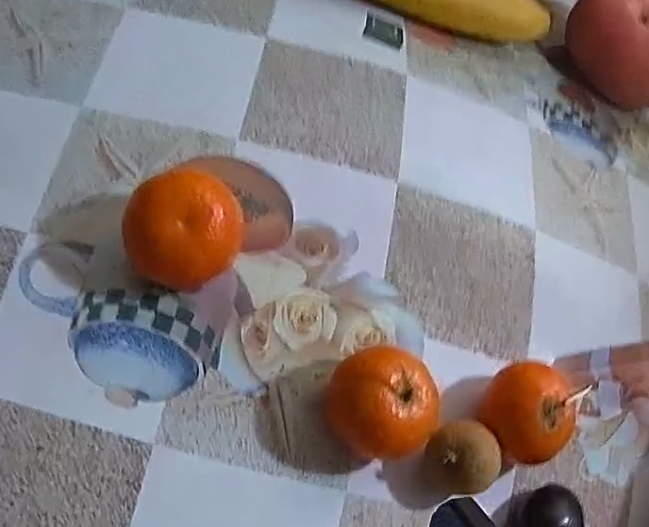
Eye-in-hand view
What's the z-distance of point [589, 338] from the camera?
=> 0.236 meters
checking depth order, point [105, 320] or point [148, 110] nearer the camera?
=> point [105, 320]
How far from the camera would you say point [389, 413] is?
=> 0.172 meters
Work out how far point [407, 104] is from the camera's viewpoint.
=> 0.259 meters
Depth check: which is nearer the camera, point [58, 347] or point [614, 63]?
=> point [58, 347]
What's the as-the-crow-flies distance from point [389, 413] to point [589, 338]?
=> 0.118 meters
